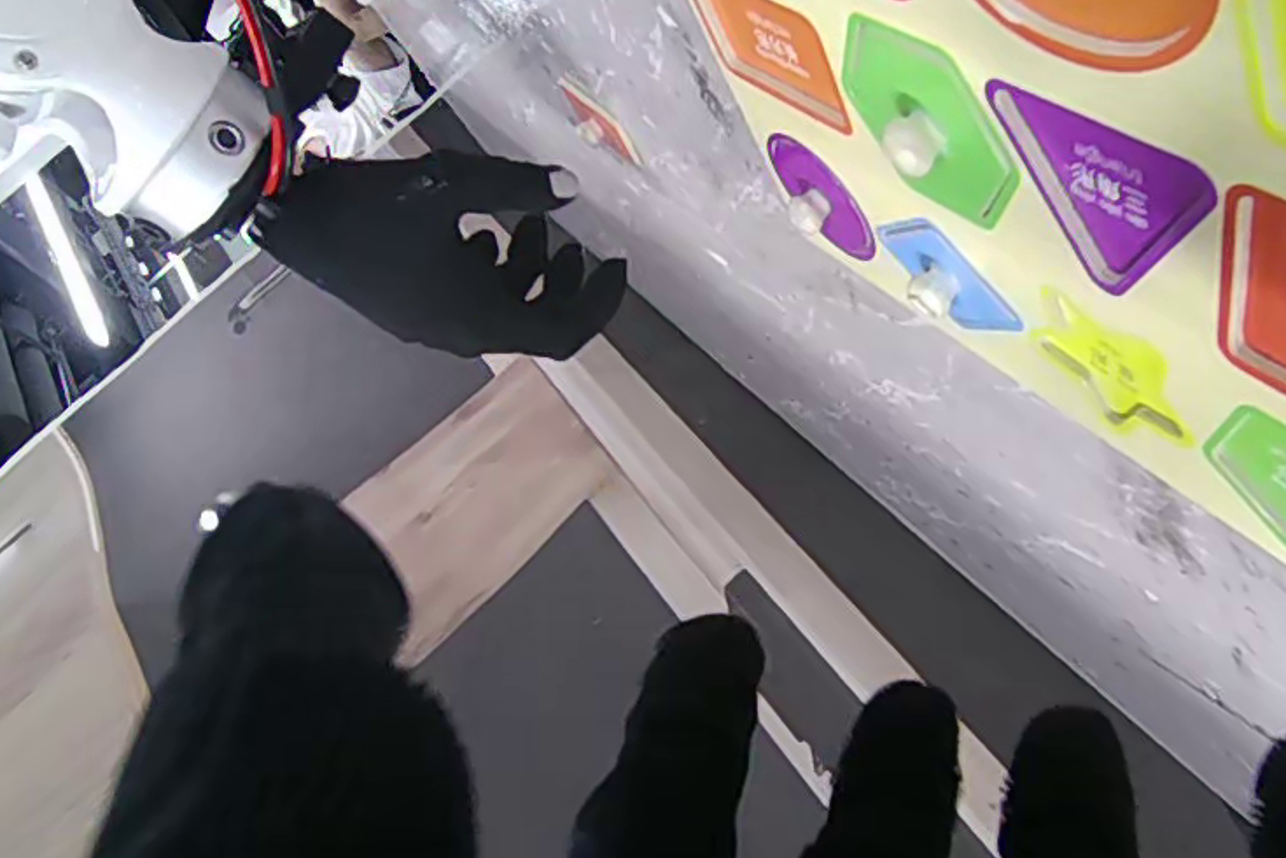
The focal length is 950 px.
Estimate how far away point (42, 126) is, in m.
0.339
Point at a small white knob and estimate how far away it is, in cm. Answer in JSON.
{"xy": [910, 142], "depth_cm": 21.9}
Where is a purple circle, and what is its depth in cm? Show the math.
Location: (802, 172)
Endpoints: (771, 136), (873, 256)
Apparent size = √((873 − 771)² + (256 − 136)²) = 157 px
True size ≈ 4.5 cm
Depth = focal length × true size / apparent size = 950 × 4.5 / 157 = 27.2 cm
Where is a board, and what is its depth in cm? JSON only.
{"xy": [1244, 168], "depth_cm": 14.8}
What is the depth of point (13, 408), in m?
2.661
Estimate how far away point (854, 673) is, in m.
0.618
